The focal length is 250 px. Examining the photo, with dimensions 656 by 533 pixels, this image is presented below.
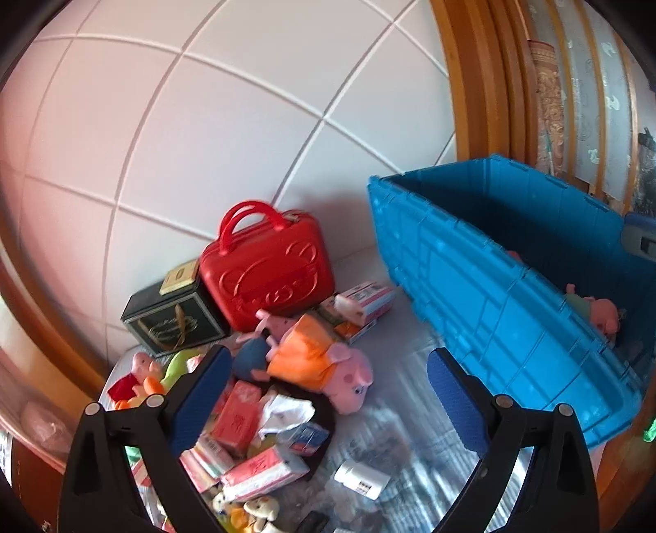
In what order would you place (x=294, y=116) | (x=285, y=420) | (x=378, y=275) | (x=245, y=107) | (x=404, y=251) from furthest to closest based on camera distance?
1. (x=378, y=275)
2. (x=294, y=116)
3. (x=245, y=107)
4. (x=404, y=251)
5. (x=285, y=420)

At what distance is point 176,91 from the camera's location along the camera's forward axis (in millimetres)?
393

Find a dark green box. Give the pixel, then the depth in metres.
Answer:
(172,320), 0.555 metres

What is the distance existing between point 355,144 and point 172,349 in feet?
2.531

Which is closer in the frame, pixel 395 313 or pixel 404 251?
pixel 404 251

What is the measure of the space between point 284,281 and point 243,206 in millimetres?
201

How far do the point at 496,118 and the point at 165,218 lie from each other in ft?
3.427

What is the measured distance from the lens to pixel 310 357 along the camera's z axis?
0.406m

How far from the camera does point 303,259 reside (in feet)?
1.856

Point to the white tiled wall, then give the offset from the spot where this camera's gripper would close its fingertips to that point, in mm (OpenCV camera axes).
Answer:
(205, 123), offset (-294, -406, 340)

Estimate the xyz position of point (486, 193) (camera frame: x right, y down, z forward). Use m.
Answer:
(0.444, -0.237, 0.578)

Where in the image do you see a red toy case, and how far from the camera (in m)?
(271, 271), 0.548 m

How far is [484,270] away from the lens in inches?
9.59

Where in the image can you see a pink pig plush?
(595,312)

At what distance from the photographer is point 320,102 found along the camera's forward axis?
54.1 cm

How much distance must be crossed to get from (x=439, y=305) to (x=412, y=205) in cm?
16.3

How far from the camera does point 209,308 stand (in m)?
0.576

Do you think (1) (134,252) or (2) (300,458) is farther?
(1) (134,252)

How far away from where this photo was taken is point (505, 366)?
0.776 ft

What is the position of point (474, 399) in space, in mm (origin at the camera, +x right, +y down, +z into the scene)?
(51, 43, 70)

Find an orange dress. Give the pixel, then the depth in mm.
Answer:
(312,357), 407 mm

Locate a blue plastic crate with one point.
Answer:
(492, 295)

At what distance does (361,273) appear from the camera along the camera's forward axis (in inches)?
28.91
